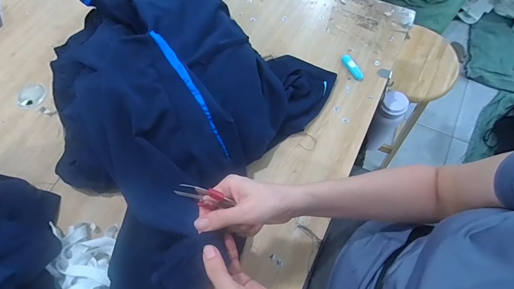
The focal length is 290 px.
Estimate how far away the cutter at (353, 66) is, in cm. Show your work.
Edge pixels: (343, 55), (362, 80)
Real span parallel to the image plane ≈ 7.1 cm
Span in pixels = √((362 − 343)² + (80 − 55)²) = 31 px
Depth = focal length × real span ÷ span in pixels = 290 × 7.1 ÷ 31 = 66.4 cm
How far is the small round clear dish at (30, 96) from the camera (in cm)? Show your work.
Edge pixels: (17, 96), (46, 96)
Real span parallel to the image plane ≈ 6.4 cm
Span in pixels = 46 − 17 = 29 px
Depth = focal length × real span ÷ span in pixels = 290 × 6.4 ÷ 29 = 64.0 cm
